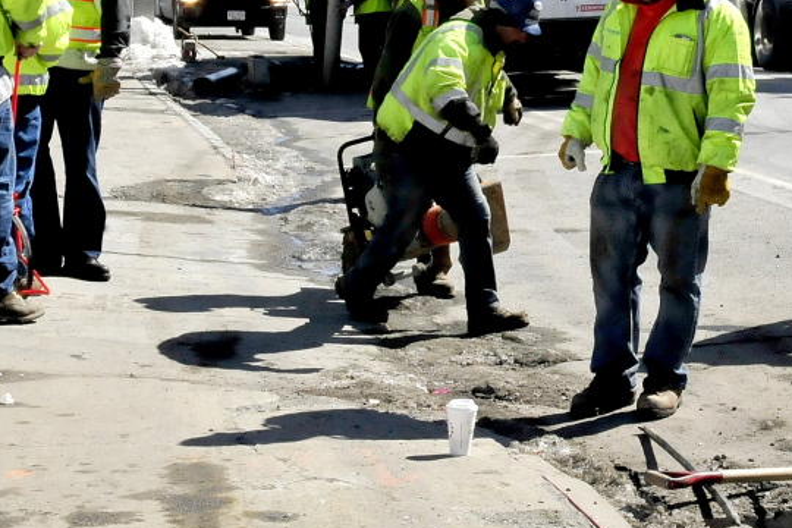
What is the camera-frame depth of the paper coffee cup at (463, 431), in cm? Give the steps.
Opposite edges: (461, 398), (461, 456)
Real span parallel to the image plane ≈ 19.0 cm
Apparent span = 456 - 398 = 58 px
Focal length ≈ 1610 px
Distance = focal length × real span / apparent span = 1610 × 19.0 / 58 = 527.4 cm
